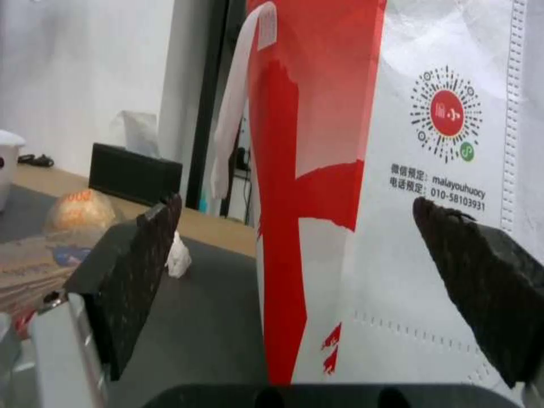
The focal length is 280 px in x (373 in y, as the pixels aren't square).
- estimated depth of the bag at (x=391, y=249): 16.2 centimeters
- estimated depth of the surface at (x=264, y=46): 22.9 centimeters
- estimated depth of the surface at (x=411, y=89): 16.6 centimeters
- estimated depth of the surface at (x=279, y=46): 21.7 centimeters
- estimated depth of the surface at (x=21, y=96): 86.5 centimeters
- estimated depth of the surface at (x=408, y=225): 16.2 centimeters
